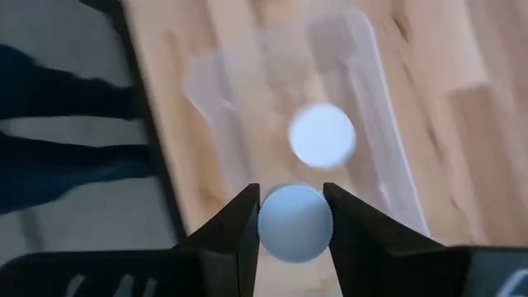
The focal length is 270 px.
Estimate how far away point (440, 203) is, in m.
0.238
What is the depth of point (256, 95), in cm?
28.2
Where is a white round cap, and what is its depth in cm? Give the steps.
Pixel: (322, 133)
Endpoints: (289, 135), (355, 135)
Apparent size = 355 - 289 = 66 px
Actual size ~ 4.9 cm
Distance = focal length * actual size / apparent size = 270 * 4.9 / 66 = 20.0 cm
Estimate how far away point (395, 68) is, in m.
0.243
